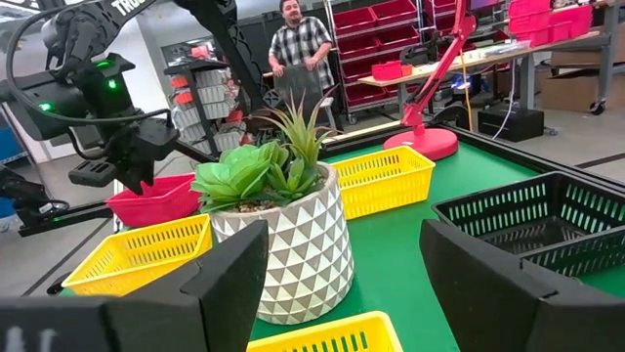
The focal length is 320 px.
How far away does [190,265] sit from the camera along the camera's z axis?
7.0 cm

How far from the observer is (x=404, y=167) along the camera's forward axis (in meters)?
0.544

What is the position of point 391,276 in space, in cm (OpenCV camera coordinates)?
(8.6, 10.9, 34.7)

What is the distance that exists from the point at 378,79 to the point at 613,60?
222.7cm

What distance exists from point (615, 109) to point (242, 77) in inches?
159.41

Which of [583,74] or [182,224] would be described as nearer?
[182,224]

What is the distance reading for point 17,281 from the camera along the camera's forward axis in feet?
8.125

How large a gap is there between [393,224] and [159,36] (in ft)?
16.744

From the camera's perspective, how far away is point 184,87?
279.0cm

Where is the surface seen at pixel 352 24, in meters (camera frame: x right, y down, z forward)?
(0.558, -2.217, 4.538)

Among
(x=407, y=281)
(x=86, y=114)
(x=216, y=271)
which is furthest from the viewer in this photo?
(x=86, y=114)

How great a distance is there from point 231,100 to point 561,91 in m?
3.484

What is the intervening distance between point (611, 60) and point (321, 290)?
4018 mm

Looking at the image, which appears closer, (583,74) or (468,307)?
(468,307)

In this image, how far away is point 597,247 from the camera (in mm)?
270

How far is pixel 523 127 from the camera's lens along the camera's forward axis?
9.943ft

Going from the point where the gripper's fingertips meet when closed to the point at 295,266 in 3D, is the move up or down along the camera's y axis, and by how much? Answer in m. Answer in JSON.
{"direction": "down", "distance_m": 0.061}

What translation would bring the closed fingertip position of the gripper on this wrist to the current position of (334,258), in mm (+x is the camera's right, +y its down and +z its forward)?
(10, 59, 193)

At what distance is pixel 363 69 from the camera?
15.345 feet

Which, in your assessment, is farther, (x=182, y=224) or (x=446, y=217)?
(x=182, y=224)

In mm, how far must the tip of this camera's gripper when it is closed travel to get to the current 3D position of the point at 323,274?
201

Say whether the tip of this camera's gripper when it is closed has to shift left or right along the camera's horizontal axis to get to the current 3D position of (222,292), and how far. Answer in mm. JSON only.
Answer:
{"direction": "left", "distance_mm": 30}

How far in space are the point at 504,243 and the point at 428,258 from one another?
30.9 cm

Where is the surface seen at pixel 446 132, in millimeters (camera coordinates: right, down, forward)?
(285, -97, 669)

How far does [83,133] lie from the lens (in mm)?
450

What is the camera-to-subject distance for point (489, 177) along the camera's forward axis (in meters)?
0.505

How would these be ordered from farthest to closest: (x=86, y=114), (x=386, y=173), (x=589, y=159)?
(x=589, y=159) → (x=386, y=173) → (x=86, y=114)
